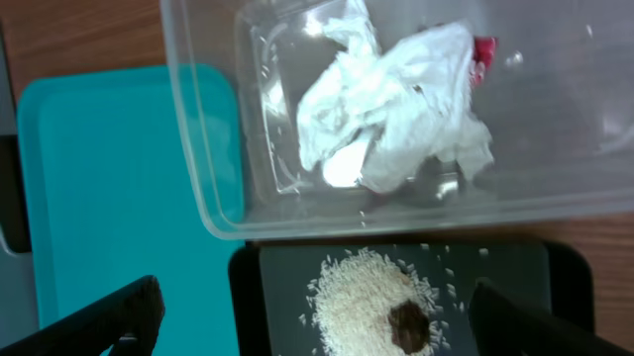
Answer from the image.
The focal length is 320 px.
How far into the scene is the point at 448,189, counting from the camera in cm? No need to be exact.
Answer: Roughly 26 centimetres.
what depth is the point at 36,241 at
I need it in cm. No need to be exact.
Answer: Roughly 41 centimetres.
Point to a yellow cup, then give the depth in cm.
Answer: No yellow cup in this image.
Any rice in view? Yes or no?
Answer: Yes.
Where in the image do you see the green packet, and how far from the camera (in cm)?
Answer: No green packet visible.
